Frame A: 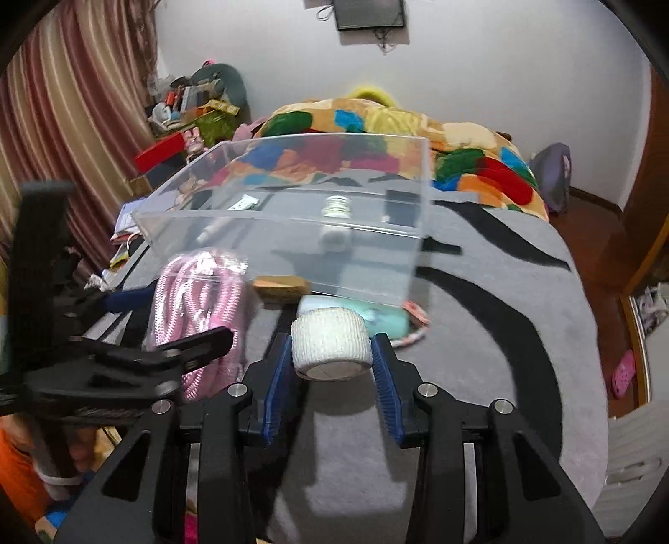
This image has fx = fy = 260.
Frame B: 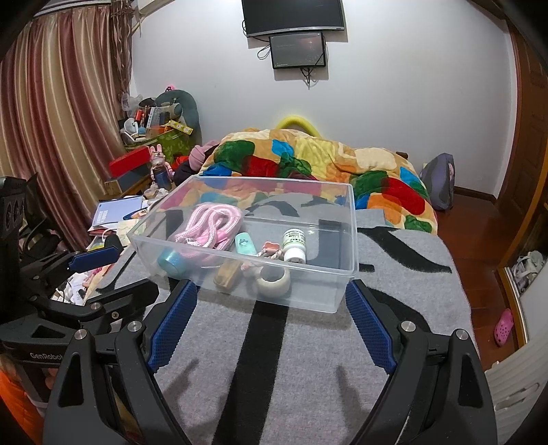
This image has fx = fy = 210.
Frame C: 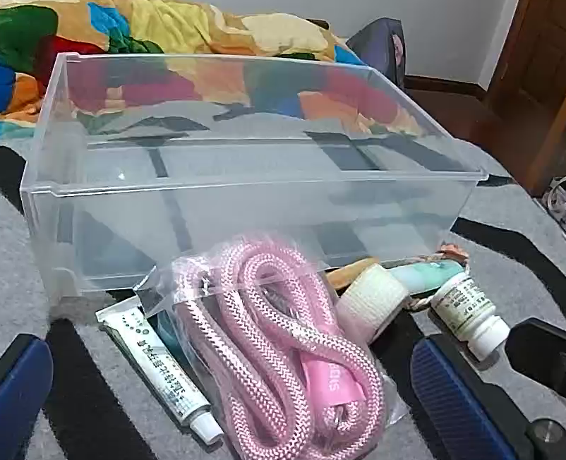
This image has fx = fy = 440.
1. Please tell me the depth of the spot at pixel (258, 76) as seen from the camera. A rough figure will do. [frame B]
135 cm
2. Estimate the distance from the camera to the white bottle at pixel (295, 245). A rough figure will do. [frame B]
25 cm
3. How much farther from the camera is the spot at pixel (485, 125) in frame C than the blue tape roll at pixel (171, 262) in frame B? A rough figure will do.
193 cm
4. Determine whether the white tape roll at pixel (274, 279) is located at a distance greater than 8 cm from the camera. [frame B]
yes
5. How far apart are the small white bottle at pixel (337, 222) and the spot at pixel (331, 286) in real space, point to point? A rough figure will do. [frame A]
6 cm
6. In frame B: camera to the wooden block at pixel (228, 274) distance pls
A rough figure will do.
20 cm
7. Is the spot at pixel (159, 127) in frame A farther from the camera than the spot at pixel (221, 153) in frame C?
yes
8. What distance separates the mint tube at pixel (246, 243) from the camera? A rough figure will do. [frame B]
28 cm
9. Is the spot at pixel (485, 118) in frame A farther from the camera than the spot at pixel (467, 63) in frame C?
no
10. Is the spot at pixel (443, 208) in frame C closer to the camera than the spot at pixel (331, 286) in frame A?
no
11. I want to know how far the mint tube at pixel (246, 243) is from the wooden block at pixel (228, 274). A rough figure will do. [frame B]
8 cm
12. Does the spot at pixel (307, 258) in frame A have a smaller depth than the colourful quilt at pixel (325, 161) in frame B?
yes
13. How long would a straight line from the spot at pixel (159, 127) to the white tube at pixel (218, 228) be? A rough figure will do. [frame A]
194 cm
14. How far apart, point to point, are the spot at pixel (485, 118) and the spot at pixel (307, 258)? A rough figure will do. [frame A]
172 cm
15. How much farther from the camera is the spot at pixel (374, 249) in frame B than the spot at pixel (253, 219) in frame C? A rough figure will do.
6 cm
